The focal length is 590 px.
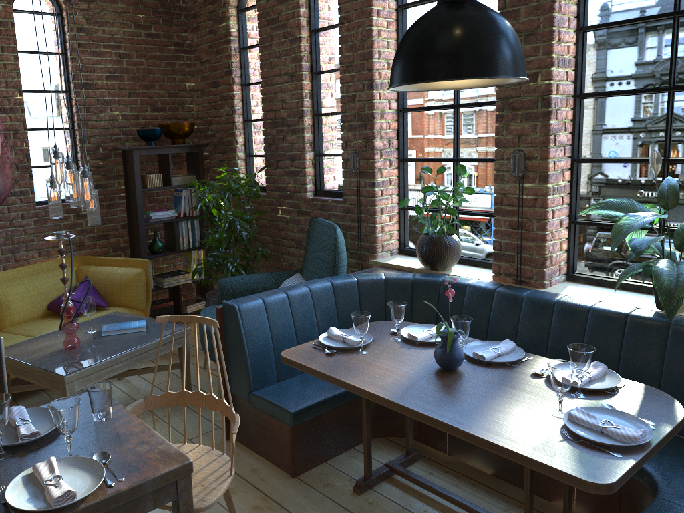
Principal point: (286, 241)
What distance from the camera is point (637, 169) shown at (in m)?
3.01

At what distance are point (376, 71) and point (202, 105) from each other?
2.17 m

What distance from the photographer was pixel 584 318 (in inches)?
112

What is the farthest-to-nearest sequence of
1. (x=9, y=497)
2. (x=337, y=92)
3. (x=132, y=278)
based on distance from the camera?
(x=132, y=278), (x=337, y=92), (x=9, y=497)

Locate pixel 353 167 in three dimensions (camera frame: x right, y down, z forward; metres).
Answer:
(0.47, -0.51, 4.08)

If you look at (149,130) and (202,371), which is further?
(149,130)

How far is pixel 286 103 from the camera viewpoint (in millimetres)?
4613

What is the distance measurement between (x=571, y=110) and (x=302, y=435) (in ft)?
7.29

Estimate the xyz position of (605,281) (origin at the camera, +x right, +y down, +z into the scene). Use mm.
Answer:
(1719, 216, 3166)

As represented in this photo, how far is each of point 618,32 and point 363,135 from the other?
5.24 feet

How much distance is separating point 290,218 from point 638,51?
2.65 meters

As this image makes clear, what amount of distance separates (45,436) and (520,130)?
106 inches

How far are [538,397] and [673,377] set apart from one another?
75cm

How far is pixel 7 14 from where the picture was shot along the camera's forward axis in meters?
4.58

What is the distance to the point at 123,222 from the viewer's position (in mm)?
5377

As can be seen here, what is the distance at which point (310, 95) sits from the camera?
14.8 ft

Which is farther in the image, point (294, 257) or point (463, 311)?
point (294, 257)

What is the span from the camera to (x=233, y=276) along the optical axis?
15.2 feet

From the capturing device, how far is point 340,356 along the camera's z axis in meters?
2.79

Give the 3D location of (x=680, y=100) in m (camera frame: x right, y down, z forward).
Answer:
(1.89, -0.67, 2.82)

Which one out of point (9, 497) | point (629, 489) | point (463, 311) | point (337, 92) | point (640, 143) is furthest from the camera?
point (337, 92)

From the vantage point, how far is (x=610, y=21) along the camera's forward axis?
3005 millimetres

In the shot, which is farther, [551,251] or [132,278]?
[132,278]
